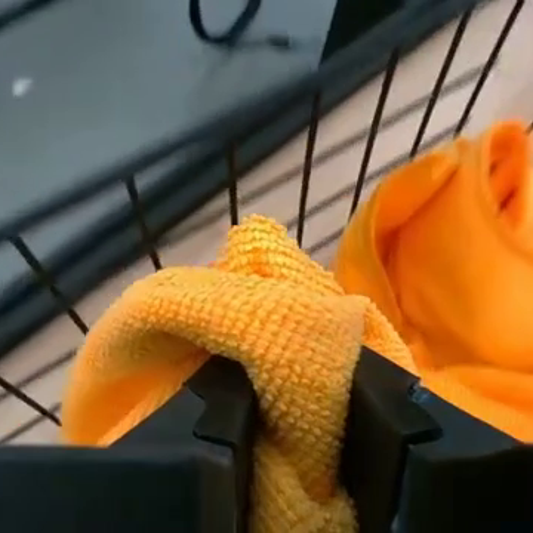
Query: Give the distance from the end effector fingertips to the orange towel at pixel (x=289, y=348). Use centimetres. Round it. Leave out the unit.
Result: 3
